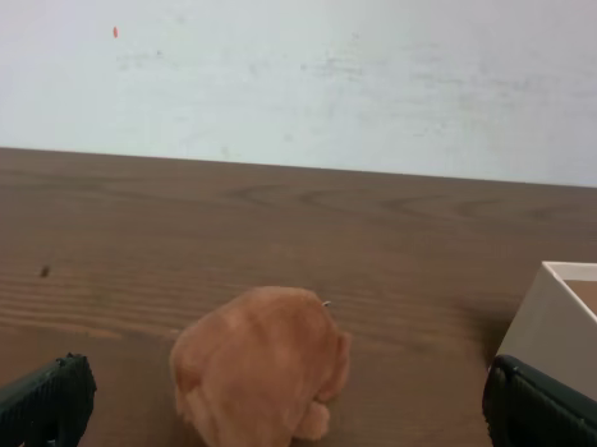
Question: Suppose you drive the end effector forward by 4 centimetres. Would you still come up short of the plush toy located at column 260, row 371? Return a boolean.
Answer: True

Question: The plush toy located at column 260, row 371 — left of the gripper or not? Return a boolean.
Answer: True

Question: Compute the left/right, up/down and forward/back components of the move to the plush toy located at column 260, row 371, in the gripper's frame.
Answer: 1.1 centimetres to the left / 8.5 centimetres down / 8.8 centimetres forward

